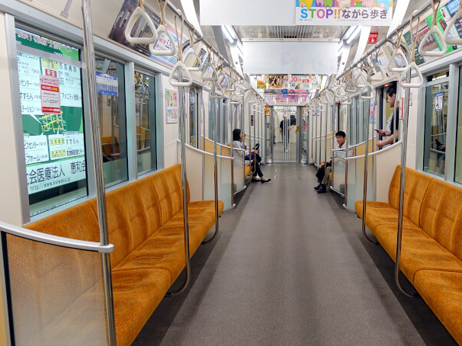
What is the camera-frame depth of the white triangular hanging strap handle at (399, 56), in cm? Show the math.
Edge pixels: (400, 43), (391, 71)
Actual size across the line of sight ≈ 18.2 cm
Size in the image = √((400 − 391)² + (71 − 43)²) = 29 px
Focal length ≈ 460 px
Depth = focal length × actual size / size in the image = 460 × 18.2 / 29 = 288.7 cm
